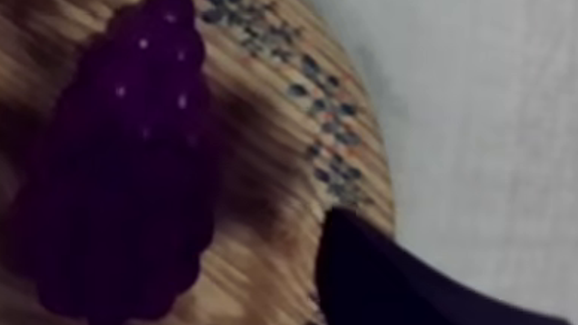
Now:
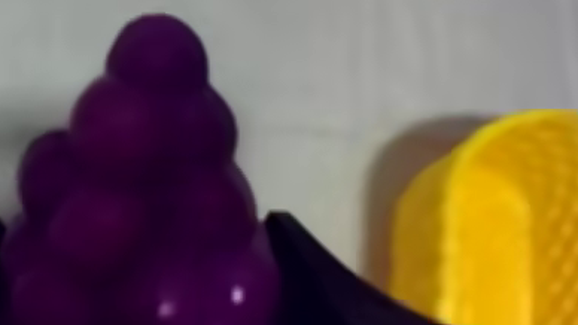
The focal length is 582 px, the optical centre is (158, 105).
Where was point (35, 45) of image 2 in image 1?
out of view
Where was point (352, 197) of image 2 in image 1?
out of view
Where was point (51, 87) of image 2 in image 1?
out of view
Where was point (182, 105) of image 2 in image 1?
on the gripper
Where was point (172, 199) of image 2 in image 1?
on the gripper
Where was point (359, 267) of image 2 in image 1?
out of view
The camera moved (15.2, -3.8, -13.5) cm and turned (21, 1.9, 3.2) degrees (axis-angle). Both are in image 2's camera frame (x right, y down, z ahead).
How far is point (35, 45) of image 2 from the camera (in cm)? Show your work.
Same point in image 1: out of view, so can't triangulate
Estimated depth ~ 38.2 cm
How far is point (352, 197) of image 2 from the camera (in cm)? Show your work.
Same point in image 1: out of view, so can't triangulate
Estimated depth ~ 36.9 cm
